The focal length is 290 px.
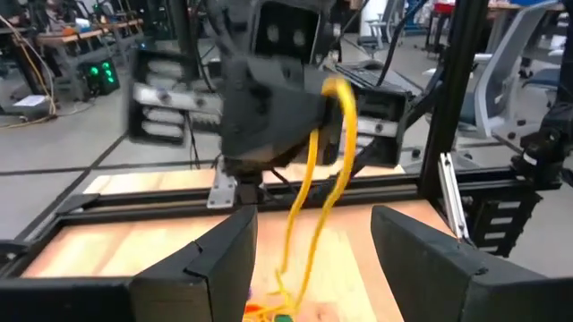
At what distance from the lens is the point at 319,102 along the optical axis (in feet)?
0.420

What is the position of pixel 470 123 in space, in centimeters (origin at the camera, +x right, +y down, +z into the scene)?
(106.0, -23.4, 167.9)

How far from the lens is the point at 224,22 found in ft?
0.796

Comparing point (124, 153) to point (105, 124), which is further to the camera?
point (105, 124)

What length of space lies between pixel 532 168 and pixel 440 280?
0.702 m

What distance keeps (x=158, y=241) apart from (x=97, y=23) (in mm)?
5619

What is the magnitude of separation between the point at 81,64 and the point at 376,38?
177.66 inches

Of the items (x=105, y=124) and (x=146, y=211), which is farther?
(x=105, y=124)

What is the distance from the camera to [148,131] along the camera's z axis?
0.553 feet

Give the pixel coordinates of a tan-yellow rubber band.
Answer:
(346, 116)

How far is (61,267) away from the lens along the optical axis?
0.467 meters

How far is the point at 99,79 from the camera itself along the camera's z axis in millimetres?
4166

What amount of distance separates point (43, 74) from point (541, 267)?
524.9 cm

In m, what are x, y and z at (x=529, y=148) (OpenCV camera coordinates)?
(0.493, -0.031, 0.587)

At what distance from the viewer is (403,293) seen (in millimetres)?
84

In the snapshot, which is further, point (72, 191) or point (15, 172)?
point (15, 172)

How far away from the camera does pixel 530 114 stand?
111.16 inches

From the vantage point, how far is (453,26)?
1.437ft
